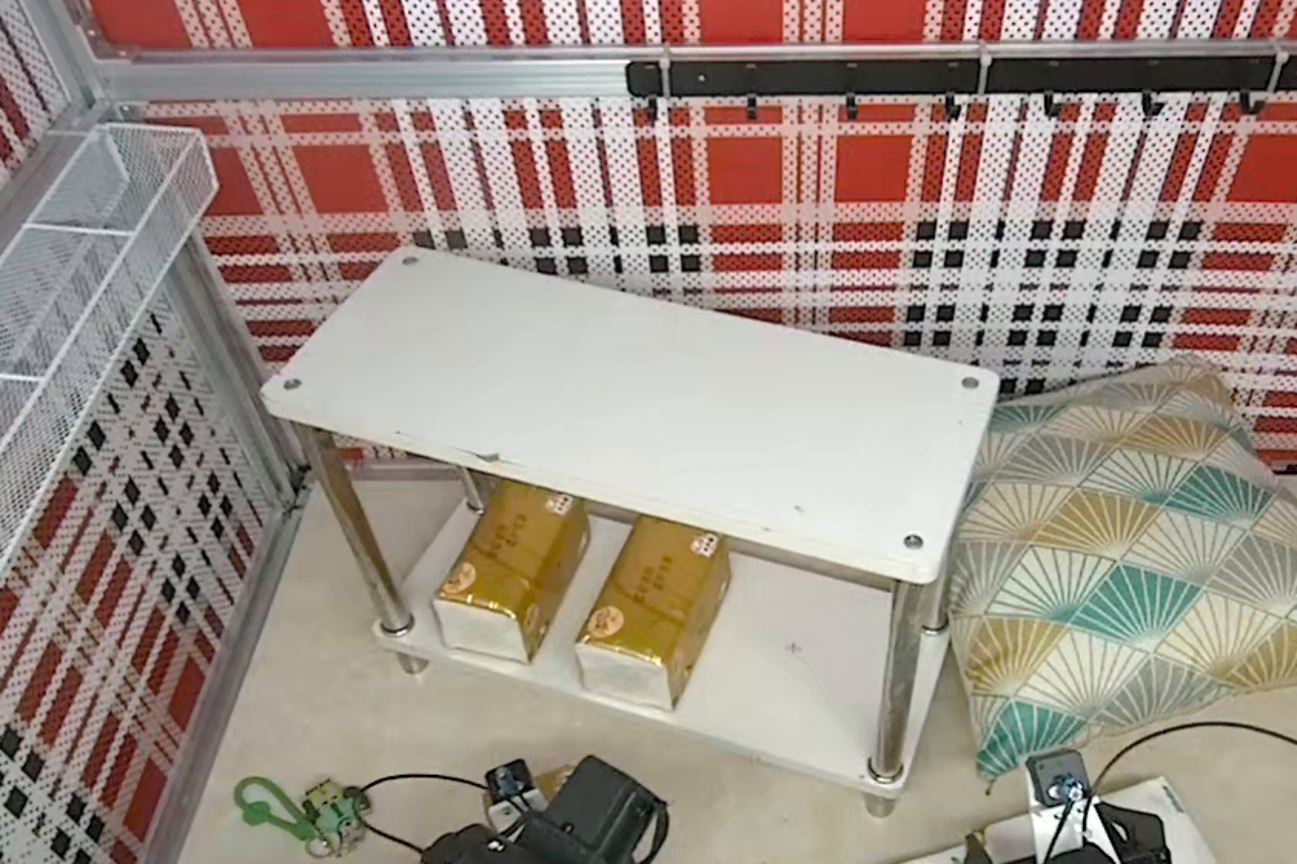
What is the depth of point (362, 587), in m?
0.974
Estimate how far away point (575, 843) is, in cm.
68.3
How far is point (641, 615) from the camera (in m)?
0.940
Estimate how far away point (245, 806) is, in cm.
98.2
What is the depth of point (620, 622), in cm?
93.2
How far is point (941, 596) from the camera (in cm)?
98.4
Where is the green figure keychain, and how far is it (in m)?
(330, 820), 0.953 m
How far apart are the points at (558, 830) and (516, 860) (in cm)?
5.4
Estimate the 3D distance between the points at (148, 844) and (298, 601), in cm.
26.6
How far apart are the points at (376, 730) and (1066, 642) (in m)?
0.616
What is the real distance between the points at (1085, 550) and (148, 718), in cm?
84.1
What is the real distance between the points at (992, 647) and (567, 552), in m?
0.391
